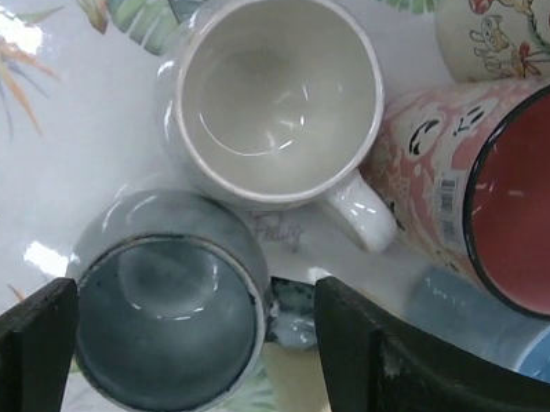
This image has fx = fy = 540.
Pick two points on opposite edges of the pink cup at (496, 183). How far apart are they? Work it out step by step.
Physical size ≈ 7.9 cm
Edges: (496, 81), (496, 295)
Size in the image = 295 - 81 = 214 px
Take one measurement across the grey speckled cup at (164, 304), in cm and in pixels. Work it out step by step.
Physical size ≈ 9.0 cm
Edges: (79, 366), (254, 241)
Size in the image = √((254 - 79)² + (366 - 241)²) = 215 px
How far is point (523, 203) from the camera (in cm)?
25.9
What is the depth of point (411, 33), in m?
0.281
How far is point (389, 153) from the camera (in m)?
0.243
